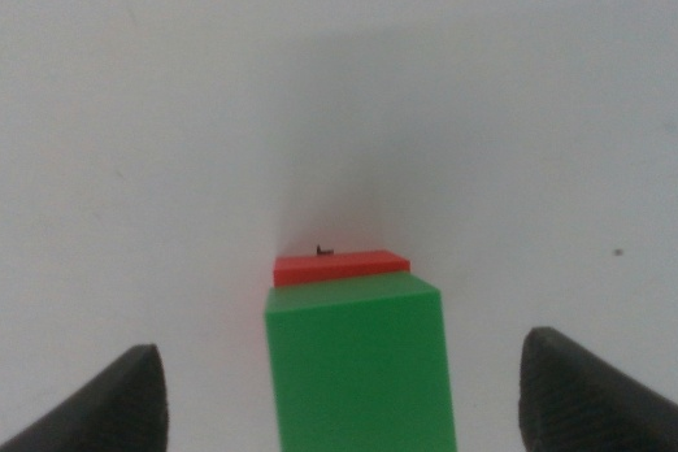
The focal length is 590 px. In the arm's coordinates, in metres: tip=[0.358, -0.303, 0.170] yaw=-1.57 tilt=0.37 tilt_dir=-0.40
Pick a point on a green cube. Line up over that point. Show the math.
Green cube: pixel (355, 327)
Where the gripper would land: (334, 357)
Gap right in the image ~ 0.006 m
Gap up in the image ~ 0.007 m
Image right, in the arm's axes = (cos(yaw), sin(yaw)) = (cos(-1.57), sin(-1.57)) = (0.001, -1.000)
Image up, in the arm's axes = (-sin(yaw), cos(yaw)) = (1.000, 0.001)
Move = gap right * image right + gap up * image up = 0.006 * (0.001, -1.000) + 0.007 * (1.000, 0.001) = (0.007, -0.006) m
New position = tip + move = (0.358, -0.303) + (0.007, -0.006) = (0.365, -0.309) m
Length of the move = sqrt(0.007**2 + (-0.006)**2) = 0.009 m
Lined up before the move (within 0.02 m)? 0.009 < 0.02, so yes
